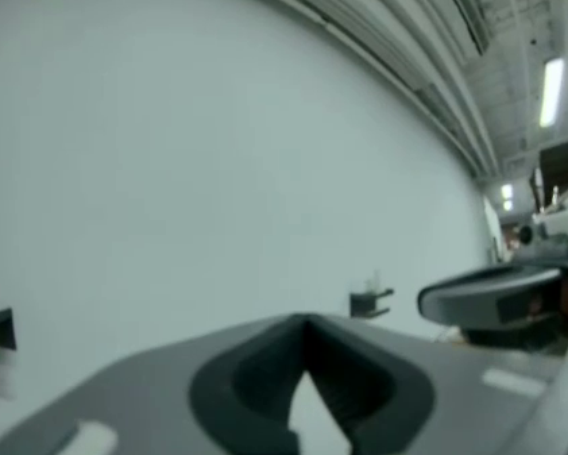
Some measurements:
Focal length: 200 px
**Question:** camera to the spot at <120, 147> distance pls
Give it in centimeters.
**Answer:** 39.8 centimeters

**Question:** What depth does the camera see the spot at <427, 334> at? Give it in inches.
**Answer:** 38.8 inches

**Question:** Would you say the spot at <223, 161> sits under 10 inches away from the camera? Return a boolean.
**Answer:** false

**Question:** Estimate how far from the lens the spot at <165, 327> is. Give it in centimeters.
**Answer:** 41.0 centimeters

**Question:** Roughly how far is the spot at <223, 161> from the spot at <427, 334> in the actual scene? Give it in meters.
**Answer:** 1.391 meters

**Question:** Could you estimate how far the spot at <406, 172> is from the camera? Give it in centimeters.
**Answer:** 110.8 centimeters

